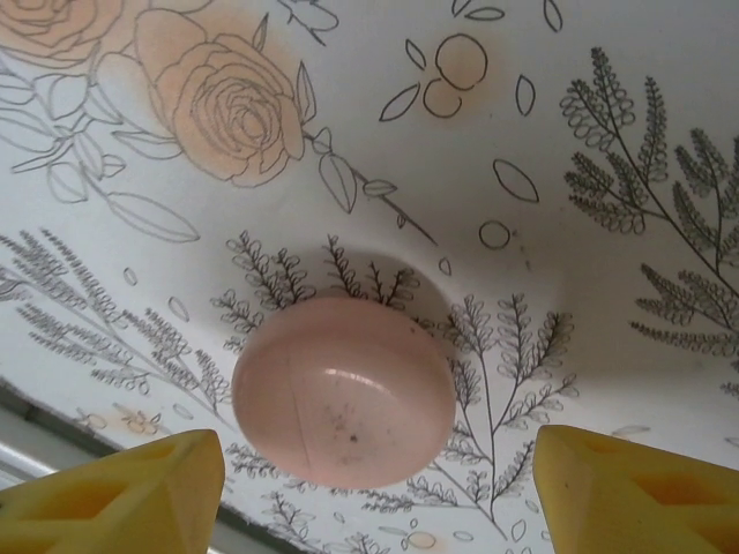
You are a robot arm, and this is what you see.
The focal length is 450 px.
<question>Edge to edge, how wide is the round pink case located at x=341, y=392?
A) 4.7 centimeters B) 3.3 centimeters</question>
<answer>A</answer>
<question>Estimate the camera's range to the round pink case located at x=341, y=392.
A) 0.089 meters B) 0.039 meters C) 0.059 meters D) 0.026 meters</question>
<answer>A</answer>
